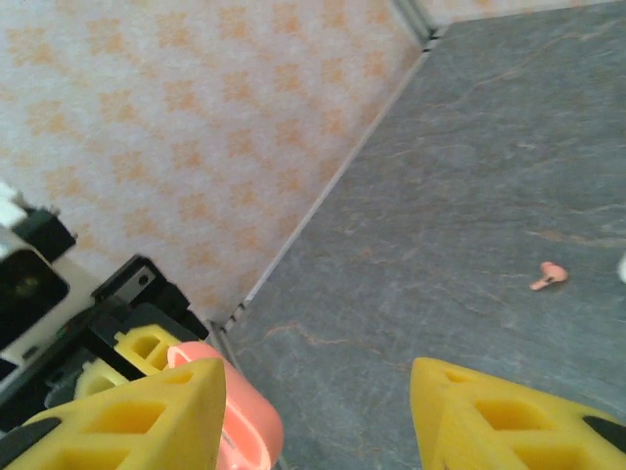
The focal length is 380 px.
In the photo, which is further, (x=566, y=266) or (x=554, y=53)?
(x=554, y=53)

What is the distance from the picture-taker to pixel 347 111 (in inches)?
29.93

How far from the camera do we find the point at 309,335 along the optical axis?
553 mm

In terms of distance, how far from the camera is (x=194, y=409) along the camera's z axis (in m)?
0.071

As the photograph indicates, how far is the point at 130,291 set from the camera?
0.207 m

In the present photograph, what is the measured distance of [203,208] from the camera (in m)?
0.695

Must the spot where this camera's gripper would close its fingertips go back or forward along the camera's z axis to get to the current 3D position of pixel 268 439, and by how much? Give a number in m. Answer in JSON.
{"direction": "forward", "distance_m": 0.033}

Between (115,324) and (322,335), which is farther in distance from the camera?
(322,335)

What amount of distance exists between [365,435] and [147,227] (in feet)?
1.582

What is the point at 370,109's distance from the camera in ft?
2.564

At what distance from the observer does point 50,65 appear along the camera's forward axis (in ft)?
1.714

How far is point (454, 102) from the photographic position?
0.582m

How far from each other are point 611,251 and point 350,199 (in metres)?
0.374

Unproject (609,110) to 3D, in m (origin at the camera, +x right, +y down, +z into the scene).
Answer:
(0.314, -0.130, 0.406)

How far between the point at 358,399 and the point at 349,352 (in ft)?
0.193

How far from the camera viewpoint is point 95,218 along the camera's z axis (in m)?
0.617

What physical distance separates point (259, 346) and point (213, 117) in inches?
15.35

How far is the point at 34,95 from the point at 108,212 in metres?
0.192

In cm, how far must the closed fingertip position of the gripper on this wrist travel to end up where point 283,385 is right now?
48.5

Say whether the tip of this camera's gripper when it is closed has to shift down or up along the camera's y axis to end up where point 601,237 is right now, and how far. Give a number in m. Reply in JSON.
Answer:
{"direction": "up", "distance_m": 0.030}

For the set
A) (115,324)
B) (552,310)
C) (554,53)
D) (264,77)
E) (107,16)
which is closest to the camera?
(115,324)

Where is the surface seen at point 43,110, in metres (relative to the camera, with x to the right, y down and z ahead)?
(-0.387, -0.172, 0.536)

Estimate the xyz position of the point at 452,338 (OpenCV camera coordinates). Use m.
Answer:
(0.144, 0.113, 0.404)

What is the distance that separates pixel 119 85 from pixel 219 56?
160 millimetres

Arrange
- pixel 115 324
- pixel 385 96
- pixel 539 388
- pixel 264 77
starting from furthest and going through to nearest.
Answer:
pixel 385 96
pixel 264 77
pixel 539 388
pixel 115 324

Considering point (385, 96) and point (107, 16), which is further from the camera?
point (385, 96)

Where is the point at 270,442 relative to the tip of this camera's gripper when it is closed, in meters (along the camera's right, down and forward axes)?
(-0.016, 0.035, 0.033)
